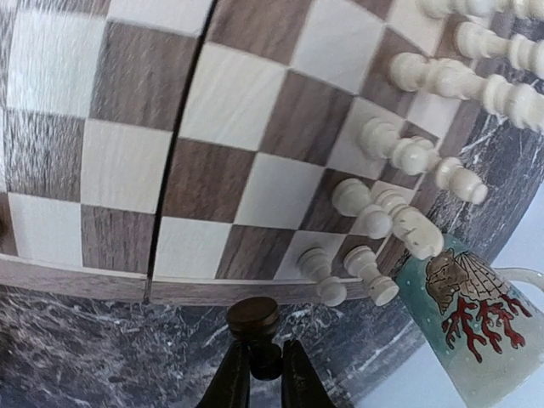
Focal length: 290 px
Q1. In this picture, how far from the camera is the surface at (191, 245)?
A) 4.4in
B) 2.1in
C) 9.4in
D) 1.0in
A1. A

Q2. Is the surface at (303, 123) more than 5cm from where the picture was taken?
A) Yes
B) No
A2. A

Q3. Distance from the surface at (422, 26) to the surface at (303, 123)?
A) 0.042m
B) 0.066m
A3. B

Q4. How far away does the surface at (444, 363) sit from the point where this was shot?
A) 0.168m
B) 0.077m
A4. A

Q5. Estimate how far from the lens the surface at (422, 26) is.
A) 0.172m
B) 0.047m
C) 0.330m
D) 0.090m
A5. D

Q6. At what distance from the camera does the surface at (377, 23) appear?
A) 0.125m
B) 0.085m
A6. B

